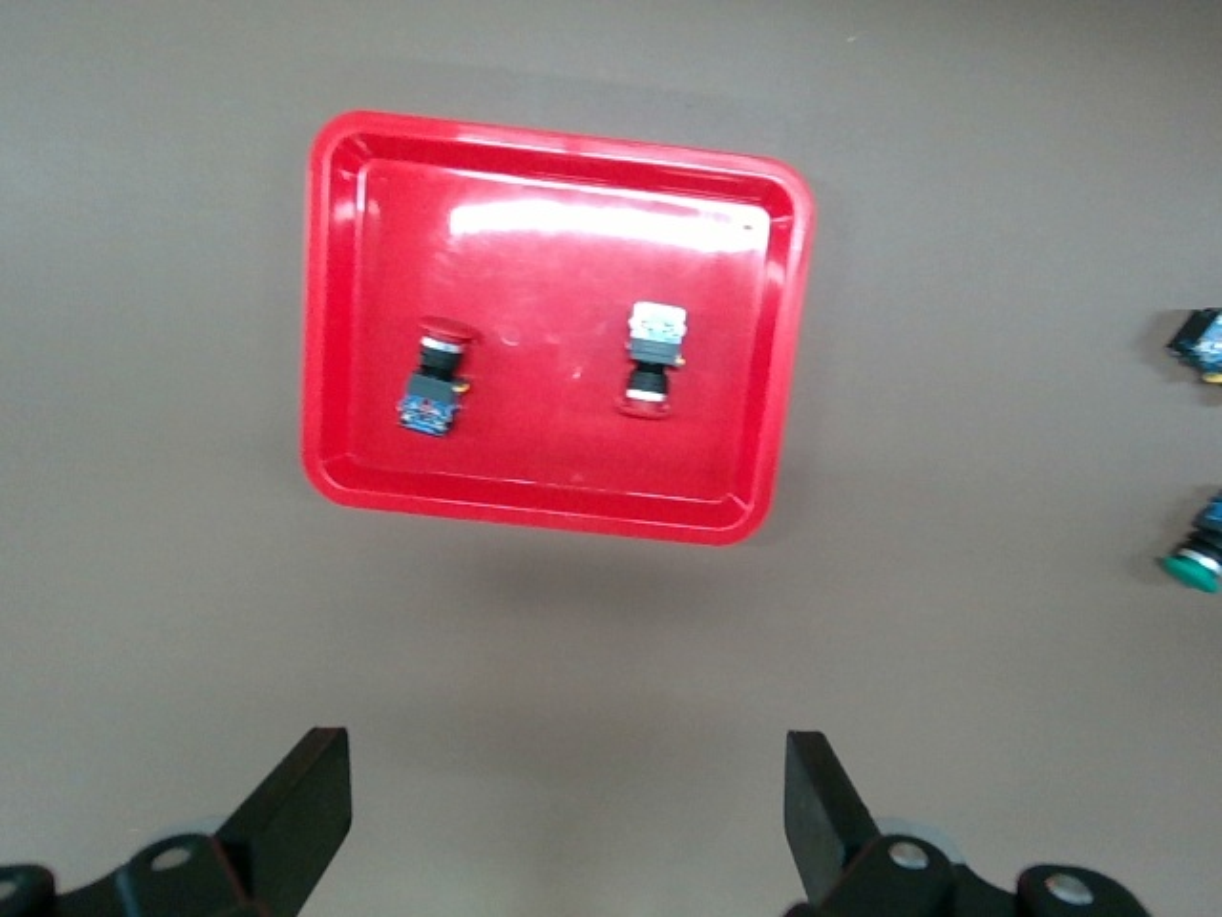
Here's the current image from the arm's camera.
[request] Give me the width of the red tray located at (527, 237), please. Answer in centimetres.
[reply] Something like 33.2 centimetres.
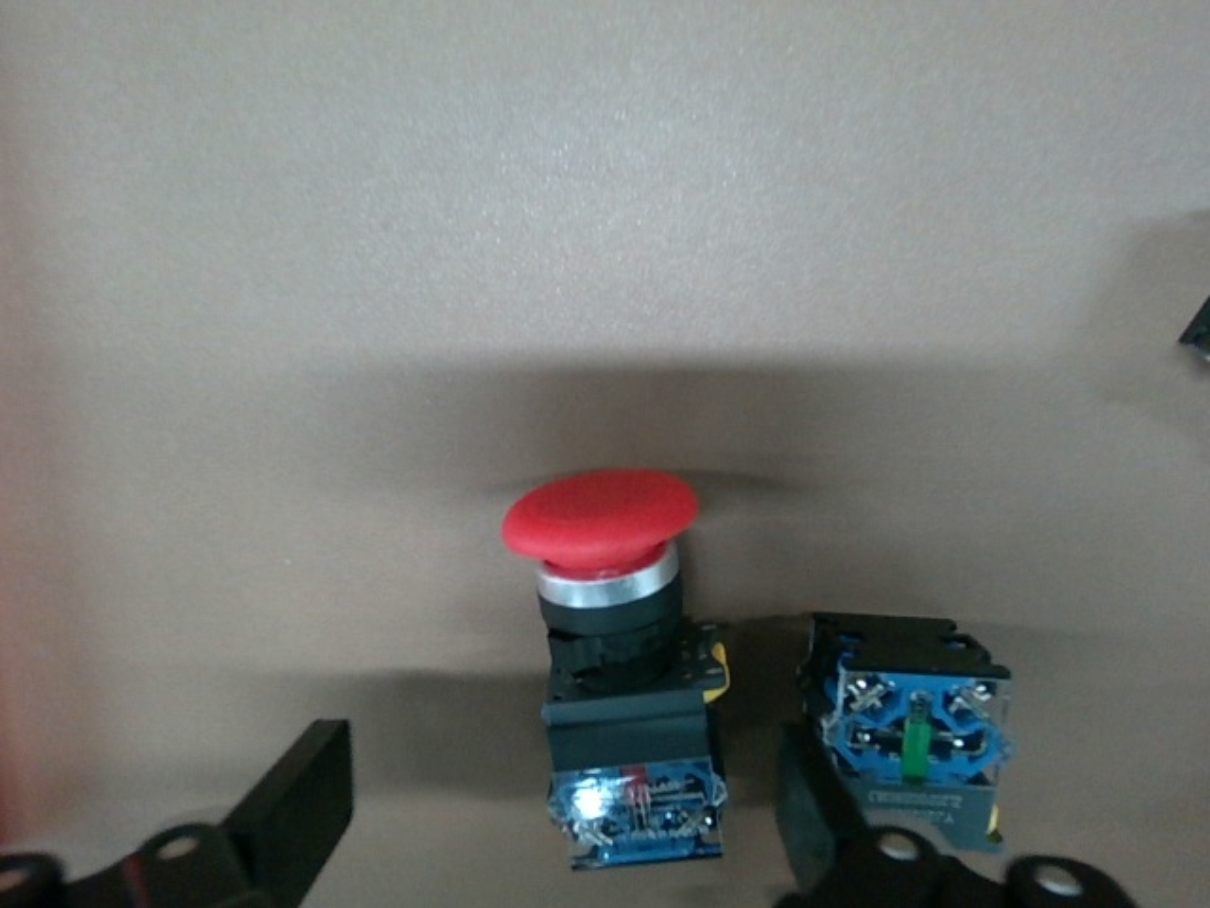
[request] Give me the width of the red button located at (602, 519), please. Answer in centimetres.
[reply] Something like 3.6 centimetres.
